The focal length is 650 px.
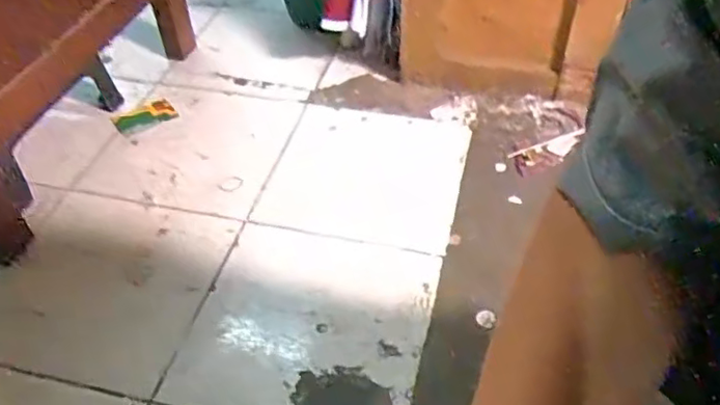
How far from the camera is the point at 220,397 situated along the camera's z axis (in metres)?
0.737

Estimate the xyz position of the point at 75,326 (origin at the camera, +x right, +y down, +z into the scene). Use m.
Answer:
(-0.346, 0.151, 0.788)

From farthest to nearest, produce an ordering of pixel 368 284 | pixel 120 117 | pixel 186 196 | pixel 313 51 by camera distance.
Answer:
pixel 313 51 > pixel 120 117 > pixel 186 196 > pixel 368 284

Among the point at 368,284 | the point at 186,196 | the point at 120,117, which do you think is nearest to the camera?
the point at 368,284

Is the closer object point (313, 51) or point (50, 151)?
point (50, 151)

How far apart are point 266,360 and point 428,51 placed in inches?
22.46

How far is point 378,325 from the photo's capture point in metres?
0.802

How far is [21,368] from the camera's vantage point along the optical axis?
2.455 ft

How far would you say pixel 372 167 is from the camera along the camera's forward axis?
39.54 inches

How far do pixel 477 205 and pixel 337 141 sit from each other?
251mm

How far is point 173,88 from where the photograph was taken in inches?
43.83

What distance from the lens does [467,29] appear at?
1.030 m

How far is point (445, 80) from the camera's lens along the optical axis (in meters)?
1.092

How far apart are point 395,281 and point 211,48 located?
2.044 feet

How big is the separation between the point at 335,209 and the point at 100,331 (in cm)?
35.0

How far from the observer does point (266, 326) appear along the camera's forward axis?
31.55 inches

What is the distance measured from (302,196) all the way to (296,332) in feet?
0.752

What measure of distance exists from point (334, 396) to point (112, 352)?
27.0 cm

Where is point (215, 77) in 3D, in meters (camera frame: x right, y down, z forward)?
(-0.254, -0.219, 1.136)

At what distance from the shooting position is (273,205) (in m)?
0.942

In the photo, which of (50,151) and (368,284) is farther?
(50,151)

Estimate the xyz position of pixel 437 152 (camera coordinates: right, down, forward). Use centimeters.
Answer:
(12.2, -8.0, 102.5)
